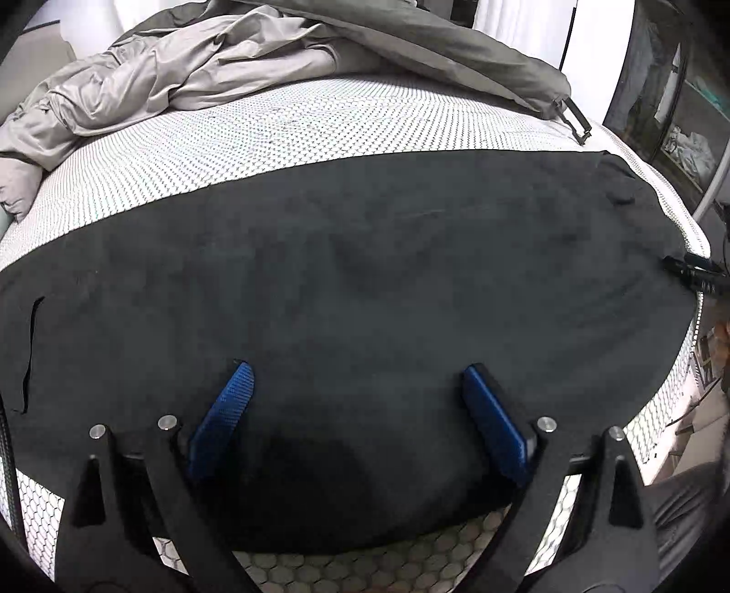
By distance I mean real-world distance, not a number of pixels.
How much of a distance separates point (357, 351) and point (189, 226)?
0.534 ft

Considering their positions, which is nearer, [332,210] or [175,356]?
[175,356]

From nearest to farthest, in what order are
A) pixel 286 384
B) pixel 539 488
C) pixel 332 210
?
pixel 539 488 → pixel 286 384 → pixel 332 210

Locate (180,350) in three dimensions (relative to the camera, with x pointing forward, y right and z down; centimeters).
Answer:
(13.4, -10.1, 3.2)

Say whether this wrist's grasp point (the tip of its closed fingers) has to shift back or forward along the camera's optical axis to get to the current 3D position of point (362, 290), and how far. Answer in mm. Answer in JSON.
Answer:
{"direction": "forward", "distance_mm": 31}

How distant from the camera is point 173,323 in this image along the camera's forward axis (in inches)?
5.59

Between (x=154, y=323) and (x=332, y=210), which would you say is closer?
(x=154, y=323)

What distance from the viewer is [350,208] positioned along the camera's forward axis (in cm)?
19.7

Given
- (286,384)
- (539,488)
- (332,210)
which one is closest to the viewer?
(539,488)

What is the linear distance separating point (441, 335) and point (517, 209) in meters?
0.146

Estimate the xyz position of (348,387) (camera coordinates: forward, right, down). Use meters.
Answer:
(0.130, -0.005, 0.045)

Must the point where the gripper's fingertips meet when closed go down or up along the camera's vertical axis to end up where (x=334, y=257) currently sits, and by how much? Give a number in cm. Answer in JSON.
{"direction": "up", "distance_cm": 5.7}

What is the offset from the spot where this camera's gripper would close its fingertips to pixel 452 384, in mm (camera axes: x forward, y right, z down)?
(-1, 47, 10)

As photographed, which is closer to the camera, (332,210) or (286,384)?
(286,384)

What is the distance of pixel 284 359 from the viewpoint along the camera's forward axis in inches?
5.38

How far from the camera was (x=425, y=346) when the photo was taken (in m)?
0.142

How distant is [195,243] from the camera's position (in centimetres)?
17.8

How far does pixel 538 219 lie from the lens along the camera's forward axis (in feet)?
0.660

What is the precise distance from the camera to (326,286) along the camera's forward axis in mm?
162

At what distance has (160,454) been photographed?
0.059 m

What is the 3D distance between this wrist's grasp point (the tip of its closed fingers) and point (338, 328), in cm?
2.6

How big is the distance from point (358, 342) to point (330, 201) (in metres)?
0.112

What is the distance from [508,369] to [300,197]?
18.3 cm

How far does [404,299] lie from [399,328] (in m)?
0.018

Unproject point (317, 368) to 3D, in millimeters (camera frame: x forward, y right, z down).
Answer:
(135, -21, 37)

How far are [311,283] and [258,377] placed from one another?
6.1 cm

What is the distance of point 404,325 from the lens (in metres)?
0.149
